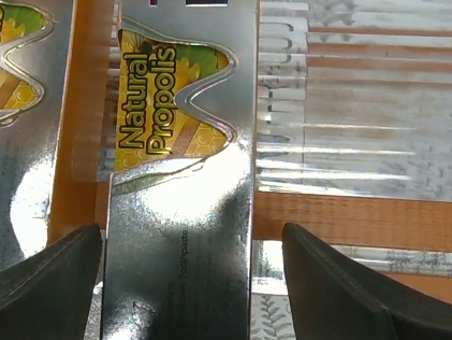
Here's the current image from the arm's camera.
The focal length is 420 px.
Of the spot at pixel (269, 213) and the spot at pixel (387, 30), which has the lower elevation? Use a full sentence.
The one that's lower is the spot at pixel (387, 30).

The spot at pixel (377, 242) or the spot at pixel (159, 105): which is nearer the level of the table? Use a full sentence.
Of the spot at pixel (377, 242) and the spot at pixel (159, 105), the spot at pixel (377, 242) is lower.

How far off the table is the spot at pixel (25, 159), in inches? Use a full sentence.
Relative to the table, the height of the spot at pixel (25, 159) is 7.8 inches.

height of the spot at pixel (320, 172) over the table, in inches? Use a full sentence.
Relative to the table, the height of the spot at pixel (320, 172) is 0.0 inches.

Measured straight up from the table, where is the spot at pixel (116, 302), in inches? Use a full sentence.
Relative to the table, the height of the spot at pixel (116, 302) is 7.8 inches.

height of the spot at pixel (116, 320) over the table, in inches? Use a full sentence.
The spot at pixel (116, 320) is 7.8 inches above the table.

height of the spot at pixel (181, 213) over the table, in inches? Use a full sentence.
The spot at pixel (181, 213) is 7.8 inches above the table.

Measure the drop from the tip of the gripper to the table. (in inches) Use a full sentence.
To bring its tips level with the table, the hand must descend 7.1 inches.

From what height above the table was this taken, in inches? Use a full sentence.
The lens's height over the table is 13.0 inches.

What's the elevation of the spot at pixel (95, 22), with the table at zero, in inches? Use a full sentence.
Measured up from the table, the spot at pixel (95, 22) is at 7.4 inches.

